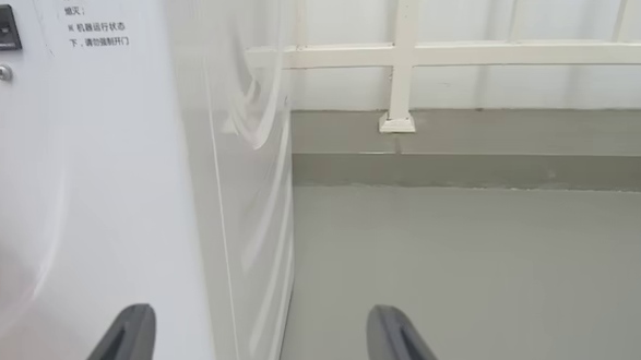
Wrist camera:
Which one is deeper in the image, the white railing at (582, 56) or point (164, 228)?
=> the white railing at (582, 56)
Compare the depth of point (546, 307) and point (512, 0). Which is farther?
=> point (512, 0)
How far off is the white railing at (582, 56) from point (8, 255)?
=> around 110.3 centimeters
